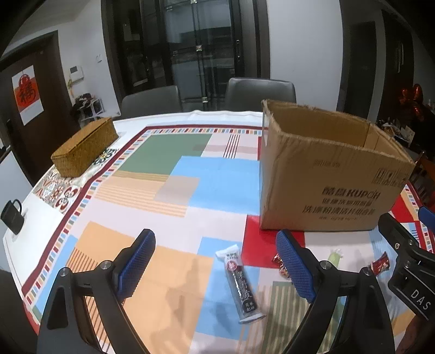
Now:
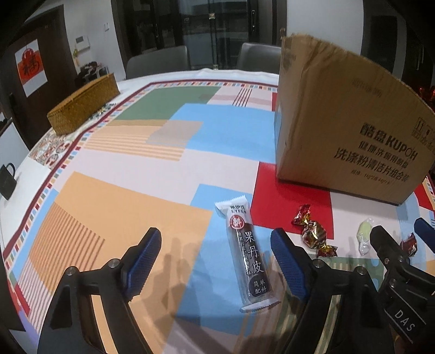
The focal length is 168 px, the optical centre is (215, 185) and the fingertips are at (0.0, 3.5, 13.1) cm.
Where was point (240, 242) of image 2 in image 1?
[234, 279]
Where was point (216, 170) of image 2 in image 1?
[214, 225]
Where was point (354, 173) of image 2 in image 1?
[321, 218]
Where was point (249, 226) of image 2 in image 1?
[240, 267]
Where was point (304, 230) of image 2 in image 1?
[281, 266]
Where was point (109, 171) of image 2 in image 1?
[125, 224]
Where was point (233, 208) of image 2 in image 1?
[228, 256]
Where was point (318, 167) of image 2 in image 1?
[291, 219]
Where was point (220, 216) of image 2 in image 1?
[220, 260]
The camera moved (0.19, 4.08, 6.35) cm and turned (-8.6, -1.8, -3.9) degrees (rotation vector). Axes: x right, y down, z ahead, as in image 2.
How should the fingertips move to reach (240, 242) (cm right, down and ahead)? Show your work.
Same point in image 1: (234, 279)
Lens distortion: too large to triangulate
Estimated depth ≈ 13.1 cm
Right of the camera ≈ 2.0 cm
Down from the camera ≈ 4.7 cm
From the fingertips = (right, down, depth) - fingertips = (2.0, 4.7, 13.1) - (0.0, 3.5, 13.1) = (2.0, 1.2, 0.0) cm
Between the fingers? maybe
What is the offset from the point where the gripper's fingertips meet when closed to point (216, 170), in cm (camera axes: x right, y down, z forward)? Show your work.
Same point in image 1: (214, 225)
Lens distortion: small
Without the rotation = (214, 225) rotated by (8.6, 1.8, 3.9) degrees = (217, 199)
Shift in y = 199 - 170 = 29 px
Pixels from centre = 199 - 185 = 14 px
Depth = (focal length * move down - pixels from centre * move ahead) / shift = (168 * 4.08 - 14 * 6.35) / 29 = (685.44 - 88.9) / 29 = 596.54 / 29 = 20.6 cm
Right of the camera = (x - centre x) * depth / focal length = (216 - 215) * 20.6 / 168 = 0.1 cm
Down from the camera = (y - centre y) * depth / focal length = (170 - 185) * 20.6 / 168 = -1.8 cm
From the fingertips = (right, down, depth) - fingertips = (0.1, -1.8, 20.6) - (0.0, 3.5, 13.1) = (0.1, -5.3, 7.5) cm
Between the fingers? no
